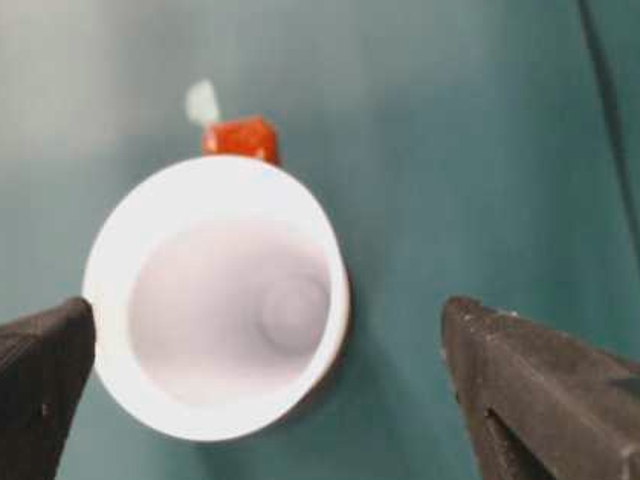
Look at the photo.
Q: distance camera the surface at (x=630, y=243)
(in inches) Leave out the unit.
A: 14.2
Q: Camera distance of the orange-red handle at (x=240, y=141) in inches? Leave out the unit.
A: 12.2
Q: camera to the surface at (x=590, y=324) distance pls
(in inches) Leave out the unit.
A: 13.8
